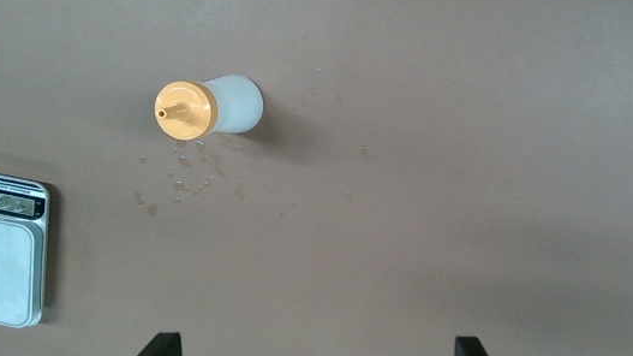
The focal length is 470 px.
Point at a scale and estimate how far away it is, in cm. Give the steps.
Location: (6, 207)
Opposite edges: (7, 176), (7, 325)
Size in pixels = 325 - 176 = 149 px
Actual size ~ 20.0 cm
Depth = focal length * actual size / size in pixels = 470 * 20.0 / 149 = 63.1 cm
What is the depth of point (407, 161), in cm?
57.6
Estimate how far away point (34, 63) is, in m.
0.583
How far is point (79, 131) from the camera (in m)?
0.596
